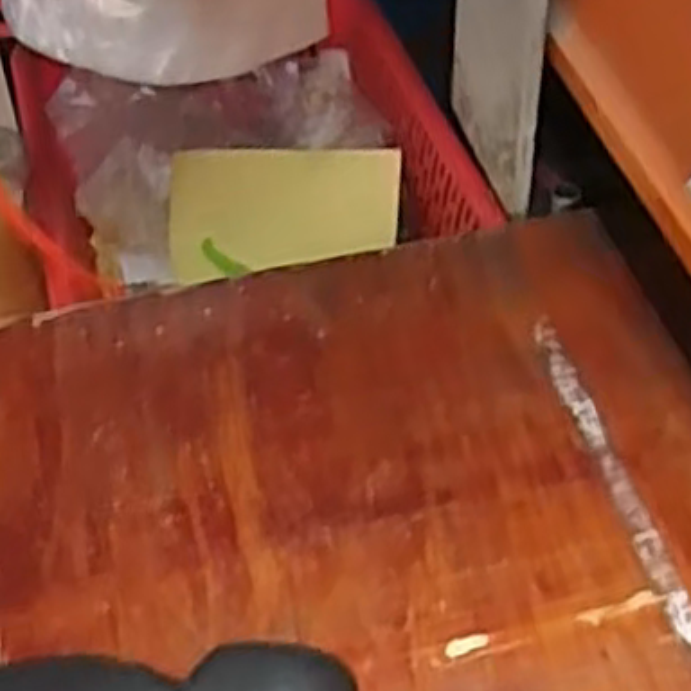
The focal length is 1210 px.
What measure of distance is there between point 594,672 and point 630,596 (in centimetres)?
4.8

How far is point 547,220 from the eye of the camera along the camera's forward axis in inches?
33.44

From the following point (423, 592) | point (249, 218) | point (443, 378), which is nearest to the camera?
point (423, 592)

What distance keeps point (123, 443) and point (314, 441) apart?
11.3 centimetres

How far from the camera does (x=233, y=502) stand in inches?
27.81

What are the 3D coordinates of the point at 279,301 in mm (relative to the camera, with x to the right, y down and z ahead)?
(-44, -30, 813)

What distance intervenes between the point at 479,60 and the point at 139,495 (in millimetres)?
436

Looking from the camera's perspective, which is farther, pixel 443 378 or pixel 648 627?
pixel 443 378

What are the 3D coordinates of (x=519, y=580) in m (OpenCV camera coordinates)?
(0.091, 0.121, 0.664)

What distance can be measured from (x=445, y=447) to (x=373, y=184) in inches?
13.86

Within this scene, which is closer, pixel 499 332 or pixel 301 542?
pixel 301 542

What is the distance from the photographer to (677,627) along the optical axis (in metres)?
0.642

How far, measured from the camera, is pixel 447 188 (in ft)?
3.426

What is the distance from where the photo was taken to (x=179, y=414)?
0.753 m

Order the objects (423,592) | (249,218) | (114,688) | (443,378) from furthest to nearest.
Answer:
(249,218)
(443,378)
(423,592)
(114,688)

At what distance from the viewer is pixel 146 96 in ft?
3.509

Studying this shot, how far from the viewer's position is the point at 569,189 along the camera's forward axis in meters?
0.864

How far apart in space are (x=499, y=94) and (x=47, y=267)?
36.0 cm

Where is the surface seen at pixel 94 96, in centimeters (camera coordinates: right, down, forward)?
(-22.7, -22.4, 107.0)

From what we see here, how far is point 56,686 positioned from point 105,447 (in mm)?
165

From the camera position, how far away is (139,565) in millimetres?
675

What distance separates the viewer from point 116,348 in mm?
780
